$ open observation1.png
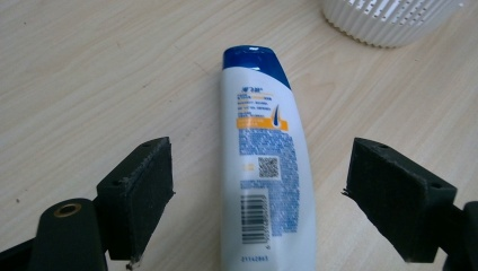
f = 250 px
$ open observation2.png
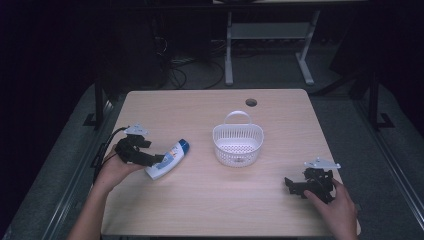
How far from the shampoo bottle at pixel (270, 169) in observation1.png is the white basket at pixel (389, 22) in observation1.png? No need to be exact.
17 cm
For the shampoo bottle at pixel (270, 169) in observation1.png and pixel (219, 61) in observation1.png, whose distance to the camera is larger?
pixel (219, 61) in observation1.png
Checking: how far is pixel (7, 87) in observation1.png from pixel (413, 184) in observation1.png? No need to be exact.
27 cm
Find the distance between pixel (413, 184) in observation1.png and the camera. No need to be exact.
7 cm
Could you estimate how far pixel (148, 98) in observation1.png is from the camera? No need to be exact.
20 cm
